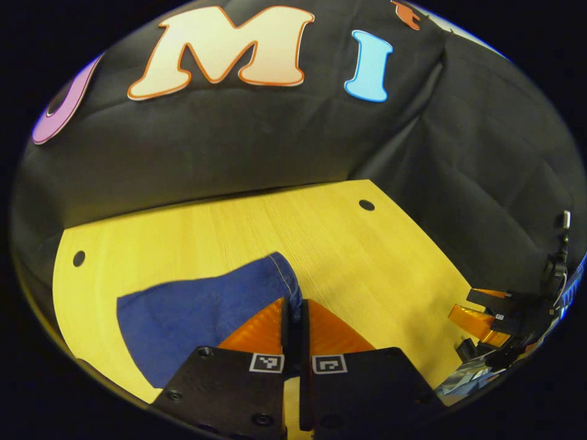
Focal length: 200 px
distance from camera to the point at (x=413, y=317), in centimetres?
About 26.9 centimetres.
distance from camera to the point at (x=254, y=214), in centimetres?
About 41.3 centimetres.
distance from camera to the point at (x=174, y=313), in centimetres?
About 18.1 centimetres.
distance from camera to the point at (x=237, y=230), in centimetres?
About 37.1 centimetres.
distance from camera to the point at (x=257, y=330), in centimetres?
About 8.6 centimetres.
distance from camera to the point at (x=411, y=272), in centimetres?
About 35.3 centimetres.
